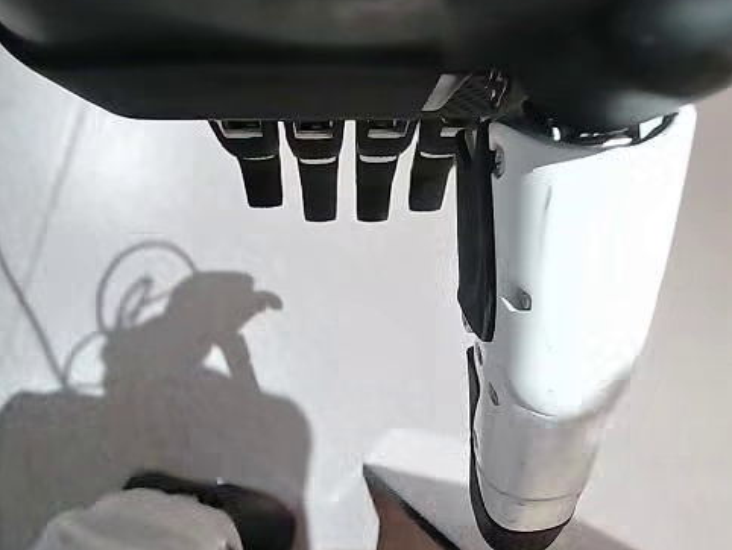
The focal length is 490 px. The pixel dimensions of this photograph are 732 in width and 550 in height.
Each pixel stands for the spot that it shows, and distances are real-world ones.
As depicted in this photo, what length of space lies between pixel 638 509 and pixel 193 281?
0.61 meters

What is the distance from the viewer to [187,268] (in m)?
0.54

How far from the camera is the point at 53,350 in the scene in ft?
1.58

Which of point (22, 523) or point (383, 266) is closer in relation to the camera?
point (22, 523)

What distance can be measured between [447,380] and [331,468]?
0.17m

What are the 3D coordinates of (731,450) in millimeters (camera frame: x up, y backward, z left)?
(-235, -691, -492)

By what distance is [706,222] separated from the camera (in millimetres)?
758

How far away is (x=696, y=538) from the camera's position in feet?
2.15

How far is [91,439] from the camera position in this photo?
0.48 m

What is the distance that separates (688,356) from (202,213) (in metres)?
0.68

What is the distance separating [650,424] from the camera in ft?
2.20

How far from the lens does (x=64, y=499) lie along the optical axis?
18.05 inches

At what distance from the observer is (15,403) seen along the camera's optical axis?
18.21 inches

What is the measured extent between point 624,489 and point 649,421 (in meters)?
0.09

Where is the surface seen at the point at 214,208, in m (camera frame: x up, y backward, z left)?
(0.077, -0.561, 0.174)

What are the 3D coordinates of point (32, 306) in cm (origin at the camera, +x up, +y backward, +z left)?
(-3.0, -48.3, 33.0)

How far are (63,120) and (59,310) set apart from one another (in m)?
0.21

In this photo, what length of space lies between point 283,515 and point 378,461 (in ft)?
0.38

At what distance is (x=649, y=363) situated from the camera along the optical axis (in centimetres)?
68.6
